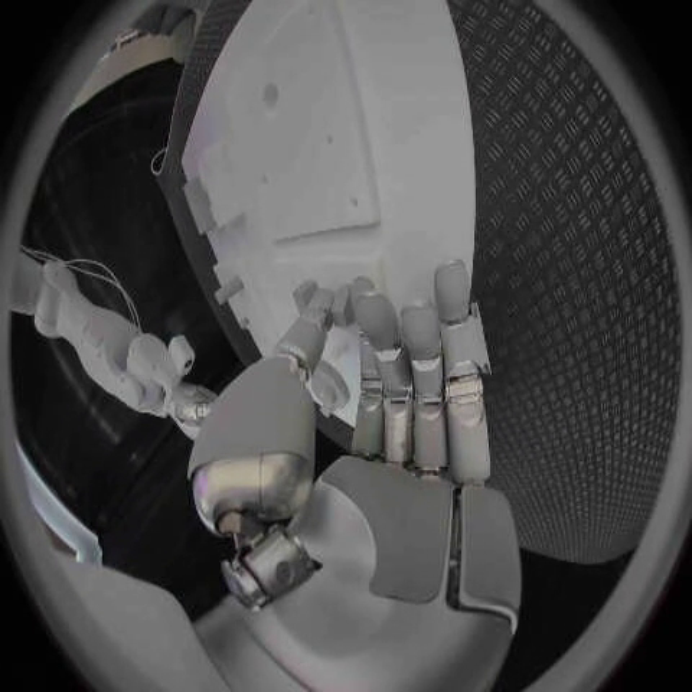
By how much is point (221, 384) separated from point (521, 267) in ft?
5.564

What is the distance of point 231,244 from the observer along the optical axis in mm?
224

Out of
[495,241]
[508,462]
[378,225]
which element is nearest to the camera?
[495,241]

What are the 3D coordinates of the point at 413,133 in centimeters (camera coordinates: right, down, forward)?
(2.9, -7.8, 6.7)

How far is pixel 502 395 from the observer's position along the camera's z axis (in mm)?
111

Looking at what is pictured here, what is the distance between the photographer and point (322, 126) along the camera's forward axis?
3.10 inches

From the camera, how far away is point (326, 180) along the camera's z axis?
0.097 meters

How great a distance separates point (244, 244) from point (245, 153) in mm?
96

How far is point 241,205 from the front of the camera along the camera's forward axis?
0.163 metres

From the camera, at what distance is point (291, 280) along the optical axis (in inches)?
6.58

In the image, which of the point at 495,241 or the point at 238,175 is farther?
the point at 238,175

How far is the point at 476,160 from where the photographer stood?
6.1 cm

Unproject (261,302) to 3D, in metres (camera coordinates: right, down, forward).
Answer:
(-0.114, -0.045, 0.236)

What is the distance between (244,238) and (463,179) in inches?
8.59

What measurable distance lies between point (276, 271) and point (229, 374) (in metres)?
1.543

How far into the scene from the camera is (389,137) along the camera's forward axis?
74 mm

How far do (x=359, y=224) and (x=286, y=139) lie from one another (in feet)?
0.225

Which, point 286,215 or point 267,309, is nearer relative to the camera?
point 286,215

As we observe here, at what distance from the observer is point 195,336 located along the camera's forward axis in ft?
3.739

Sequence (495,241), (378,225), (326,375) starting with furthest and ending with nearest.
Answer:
(326,375) → (378,225) → (495,241)

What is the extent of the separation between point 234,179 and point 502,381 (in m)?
0.261

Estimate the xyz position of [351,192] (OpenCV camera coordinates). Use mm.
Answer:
(1, -65, 93)
